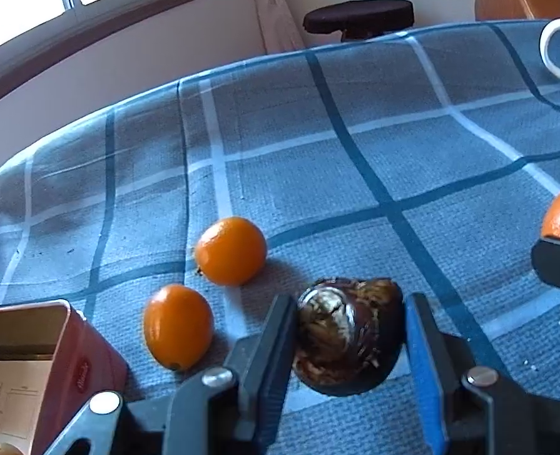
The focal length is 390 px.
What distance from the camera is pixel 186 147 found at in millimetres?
327

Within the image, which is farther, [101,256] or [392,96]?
[392,96]

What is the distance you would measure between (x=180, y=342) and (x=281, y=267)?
7.4 cm

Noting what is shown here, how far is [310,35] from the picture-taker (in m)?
2.220

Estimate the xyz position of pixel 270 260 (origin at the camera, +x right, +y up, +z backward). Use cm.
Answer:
(-0.6, -1.9, -22.2)

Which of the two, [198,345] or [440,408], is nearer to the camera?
[440,408]

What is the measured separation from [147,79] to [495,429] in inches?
64.29

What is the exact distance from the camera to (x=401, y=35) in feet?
1.126

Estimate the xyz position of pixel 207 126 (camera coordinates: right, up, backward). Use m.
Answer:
(-0.067, 0.089, -0.331)

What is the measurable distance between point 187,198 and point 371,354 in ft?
0.707

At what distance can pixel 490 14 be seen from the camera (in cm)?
127.9

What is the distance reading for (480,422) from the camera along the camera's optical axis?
6.5cm

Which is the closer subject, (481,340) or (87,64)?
(481,340)

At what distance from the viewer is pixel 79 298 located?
240 mm

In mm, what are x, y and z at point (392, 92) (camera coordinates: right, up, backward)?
(99, 122, -320)

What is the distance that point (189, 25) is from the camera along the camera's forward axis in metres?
1.608

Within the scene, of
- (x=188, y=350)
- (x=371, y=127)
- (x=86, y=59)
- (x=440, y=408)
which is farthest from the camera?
(x=86, y=59)

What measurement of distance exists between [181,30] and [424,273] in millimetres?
1751

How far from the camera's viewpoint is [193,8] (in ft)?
5.277

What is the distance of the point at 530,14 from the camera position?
2.855 ft

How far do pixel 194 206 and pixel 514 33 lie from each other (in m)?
0.371

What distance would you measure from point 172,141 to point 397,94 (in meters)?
0.207

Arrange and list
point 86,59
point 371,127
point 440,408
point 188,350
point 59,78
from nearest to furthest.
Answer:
1. point 440,408
2. point 188,350
3. point 371,127
4. point 59,78
5. point 86,59
